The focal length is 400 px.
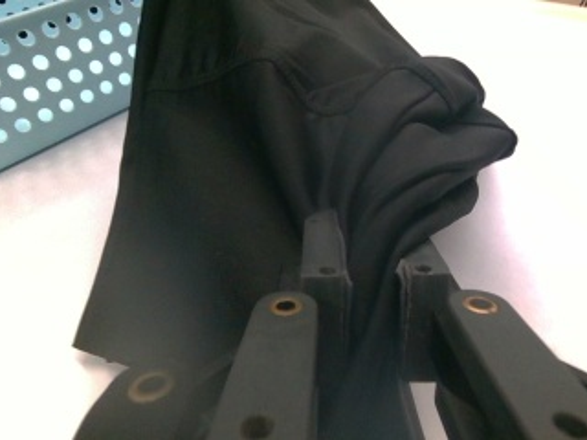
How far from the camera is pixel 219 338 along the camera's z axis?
0.513ft

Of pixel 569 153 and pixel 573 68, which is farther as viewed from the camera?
pixel 573 68

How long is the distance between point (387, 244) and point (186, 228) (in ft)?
0.320

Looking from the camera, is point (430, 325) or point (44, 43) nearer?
point (430, 325)

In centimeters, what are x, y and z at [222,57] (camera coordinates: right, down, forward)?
(-3.0, -7.1, 17.6)

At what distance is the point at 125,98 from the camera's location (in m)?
0.313

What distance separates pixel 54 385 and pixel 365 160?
15.8cm

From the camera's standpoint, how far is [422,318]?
0.263 feet

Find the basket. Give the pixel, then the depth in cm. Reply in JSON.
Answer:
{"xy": [24, 83], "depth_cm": 26.5}

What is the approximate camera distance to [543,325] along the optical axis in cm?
15.6

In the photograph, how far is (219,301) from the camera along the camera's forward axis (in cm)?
16.0

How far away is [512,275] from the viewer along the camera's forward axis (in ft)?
0.569

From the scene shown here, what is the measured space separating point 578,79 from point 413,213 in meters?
0.258

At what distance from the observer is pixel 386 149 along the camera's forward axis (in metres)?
0.126

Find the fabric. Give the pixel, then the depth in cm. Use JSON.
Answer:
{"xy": [301, 165], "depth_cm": 14.9}

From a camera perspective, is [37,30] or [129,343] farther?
[37,30]

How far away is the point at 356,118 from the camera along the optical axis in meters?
0.140

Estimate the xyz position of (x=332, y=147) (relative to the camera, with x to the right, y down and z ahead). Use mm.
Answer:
(14, -26, 142)

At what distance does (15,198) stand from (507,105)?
32.7 cm
